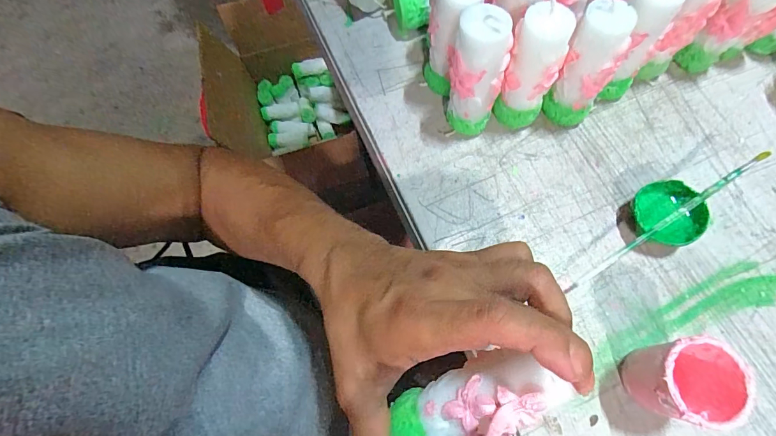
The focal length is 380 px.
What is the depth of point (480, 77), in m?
0.294
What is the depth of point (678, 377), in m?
0.226
